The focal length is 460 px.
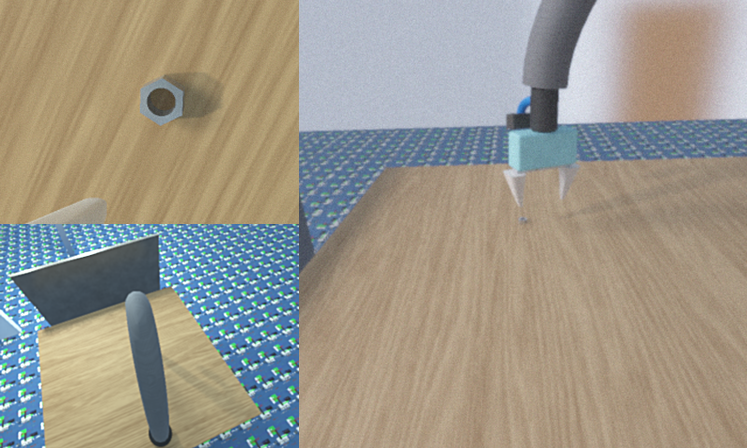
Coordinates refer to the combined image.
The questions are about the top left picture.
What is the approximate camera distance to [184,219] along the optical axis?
6.14 inches

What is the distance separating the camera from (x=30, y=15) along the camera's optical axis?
146 millimetres

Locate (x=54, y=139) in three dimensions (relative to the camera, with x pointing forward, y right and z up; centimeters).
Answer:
(15.6, -3.1, -0.9)

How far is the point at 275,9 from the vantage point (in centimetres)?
13.3

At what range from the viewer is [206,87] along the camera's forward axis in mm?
143

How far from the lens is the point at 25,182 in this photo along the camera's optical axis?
16.1 centimetres

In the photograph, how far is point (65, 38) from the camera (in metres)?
0.146

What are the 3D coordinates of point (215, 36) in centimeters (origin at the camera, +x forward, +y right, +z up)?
(13.8, 2.0, 2.3)

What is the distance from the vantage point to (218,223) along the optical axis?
0.507 feet

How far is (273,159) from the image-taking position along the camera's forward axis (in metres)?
0.146
